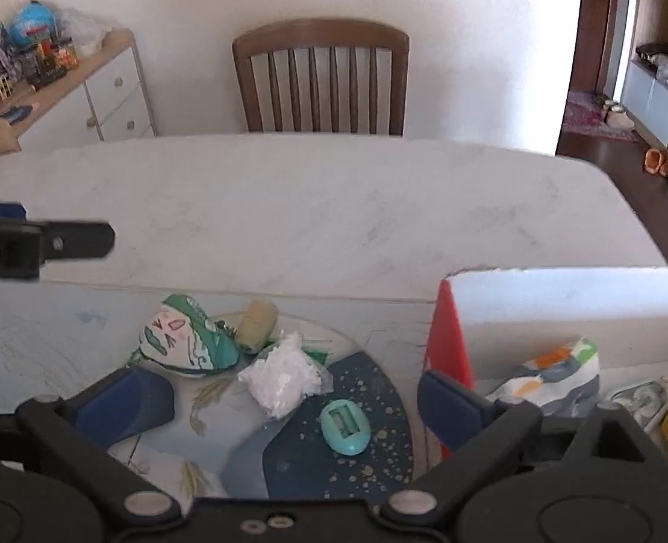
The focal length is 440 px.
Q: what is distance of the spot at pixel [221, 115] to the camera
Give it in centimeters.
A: About 128.6 cm from the camera.
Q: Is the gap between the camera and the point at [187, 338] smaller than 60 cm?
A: yes
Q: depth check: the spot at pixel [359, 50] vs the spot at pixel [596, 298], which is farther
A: the spot at pixel [359, 50]
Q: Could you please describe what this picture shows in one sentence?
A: A robot gripper's dark jaws reach over a pale table holding crumpled wrappers, a small turquoise oval gadget and an open box, with a wooden chair behind it.
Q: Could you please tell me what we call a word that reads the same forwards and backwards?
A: A palindrome
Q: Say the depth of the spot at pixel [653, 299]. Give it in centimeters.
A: Roughly 27.1 cm.
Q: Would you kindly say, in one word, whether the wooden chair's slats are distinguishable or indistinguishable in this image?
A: Distinguishable
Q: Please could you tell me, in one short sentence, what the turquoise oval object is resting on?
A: It is resting on a dark blue speckled patch of the patterned surface on the table.
